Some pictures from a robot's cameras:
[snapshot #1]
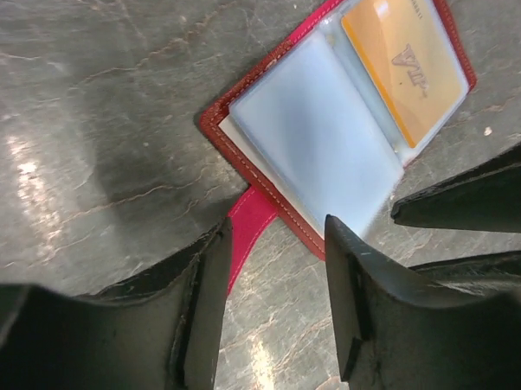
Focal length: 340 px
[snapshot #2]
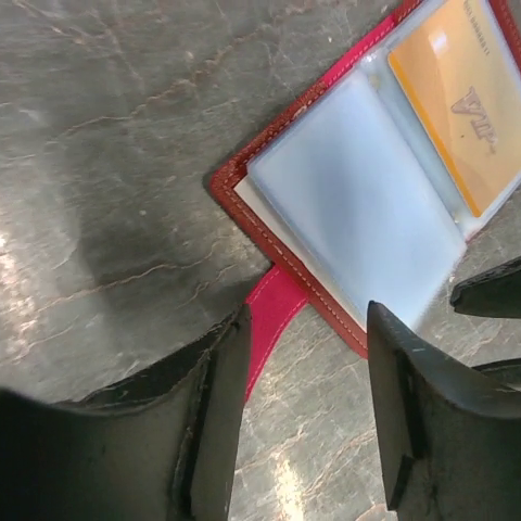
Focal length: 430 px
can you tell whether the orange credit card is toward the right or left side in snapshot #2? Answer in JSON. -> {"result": "right"}
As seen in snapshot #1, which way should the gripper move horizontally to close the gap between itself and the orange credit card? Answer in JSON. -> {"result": "right"}
